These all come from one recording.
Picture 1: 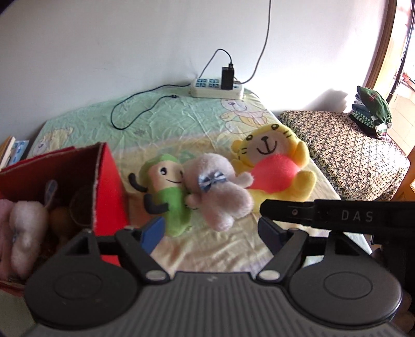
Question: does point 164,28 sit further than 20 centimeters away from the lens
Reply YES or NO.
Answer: YES

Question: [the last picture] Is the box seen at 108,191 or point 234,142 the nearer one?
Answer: the box seen at 108,191

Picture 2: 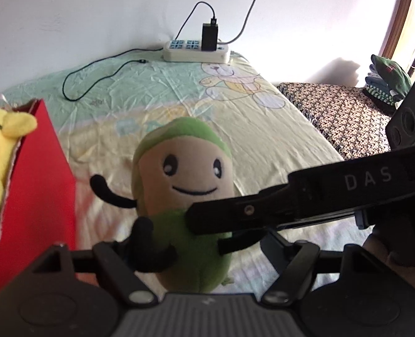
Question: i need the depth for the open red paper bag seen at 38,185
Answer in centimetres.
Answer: 15.6 centimeters

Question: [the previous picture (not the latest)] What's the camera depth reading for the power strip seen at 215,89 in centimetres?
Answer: 56.0 centimeters

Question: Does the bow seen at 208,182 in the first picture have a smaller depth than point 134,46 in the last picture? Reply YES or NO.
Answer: YES

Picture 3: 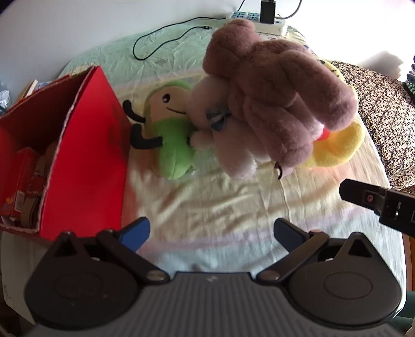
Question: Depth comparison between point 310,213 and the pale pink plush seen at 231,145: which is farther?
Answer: point 310,213

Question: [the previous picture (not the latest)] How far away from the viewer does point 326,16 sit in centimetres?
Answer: 65.7 centimeters

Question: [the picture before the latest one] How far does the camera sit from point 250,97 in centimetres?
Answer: 44.4 centimeters

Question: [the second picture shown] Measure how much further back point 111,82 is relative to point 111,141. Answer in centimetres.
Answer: 12.5 centimeters

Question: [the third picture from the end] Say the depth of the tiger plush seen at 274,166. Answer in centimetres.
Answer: 30.3 centimeters

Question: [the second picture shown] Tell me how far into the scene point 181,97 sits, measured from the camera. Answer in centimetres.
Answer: 42.3 centimeters

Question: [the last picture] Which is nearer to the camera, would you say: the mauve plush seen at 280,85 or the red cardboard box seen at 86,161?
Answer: the mauve plush

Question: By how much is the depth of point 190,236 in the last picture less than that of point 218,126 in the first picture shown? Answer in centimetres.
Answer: 26.3 centimeters

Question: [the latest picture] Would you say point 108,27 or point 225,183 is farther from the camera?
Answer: point 108,27

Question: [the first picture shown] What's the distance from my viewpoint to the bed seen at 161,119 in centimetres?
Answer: 49.0 centimeters

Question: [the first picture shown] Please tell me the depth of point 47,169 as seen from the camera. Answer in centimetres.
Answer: 21.8 centimeters

